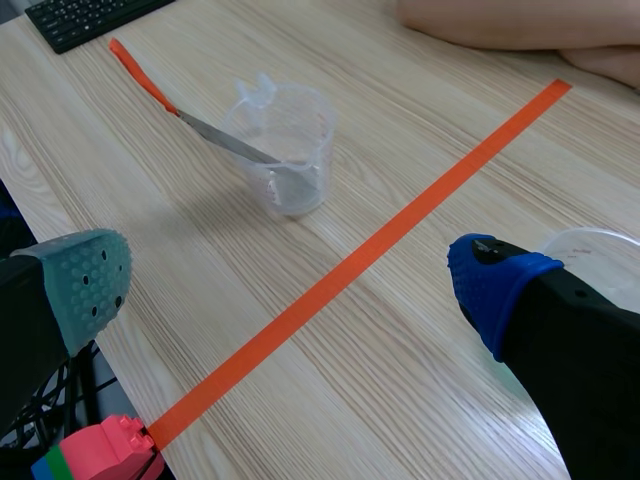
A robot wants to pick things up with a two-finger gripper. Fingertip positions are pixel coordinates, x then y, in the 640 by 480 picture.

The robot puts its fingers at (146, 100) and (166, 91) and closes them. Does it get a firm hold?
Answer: Yes

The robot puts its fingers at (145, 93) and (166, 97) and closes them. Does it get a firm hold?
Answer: No

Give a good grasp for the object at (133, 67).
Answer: [[151, 108], [173, 95]]

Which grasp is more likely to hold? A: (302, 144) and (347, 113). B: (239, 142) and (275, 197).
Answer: A

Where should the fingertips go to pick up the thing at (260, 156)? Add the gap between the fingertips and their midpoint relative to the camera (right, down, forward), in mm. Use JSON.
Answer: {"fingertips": [[217, 175], [274, 142]], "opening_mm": 58, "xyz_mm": [-70, -70, 343]}

